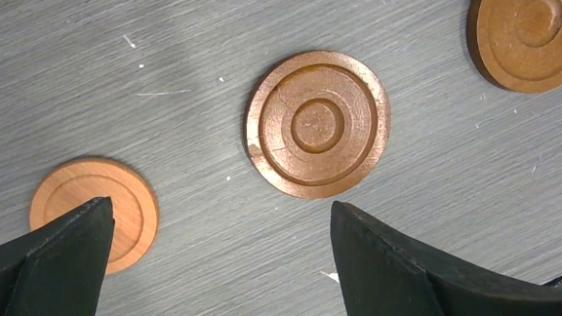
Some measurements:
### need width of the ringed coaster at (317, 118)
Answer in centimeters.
10.8 cm

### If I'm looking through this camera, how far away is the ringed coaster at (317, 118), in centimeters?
30.9 cm

